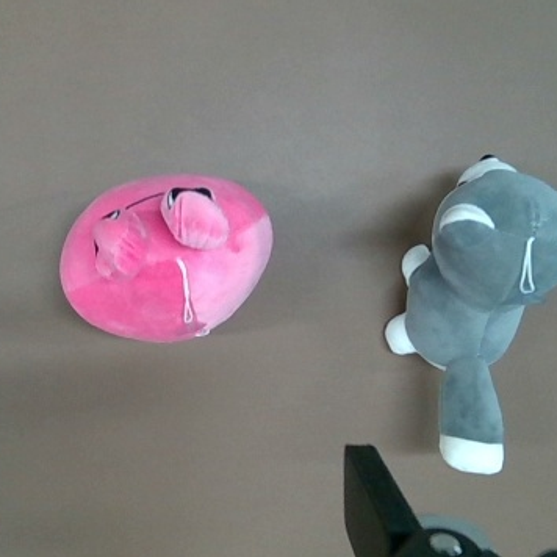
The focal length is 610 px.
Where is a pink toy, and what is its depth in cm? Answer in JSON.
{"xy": [168, 251], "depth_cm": 46.1}
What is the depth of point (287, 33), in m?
0.615
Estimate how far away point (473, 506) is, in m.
0.632
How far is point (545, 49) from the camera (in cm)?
61.8
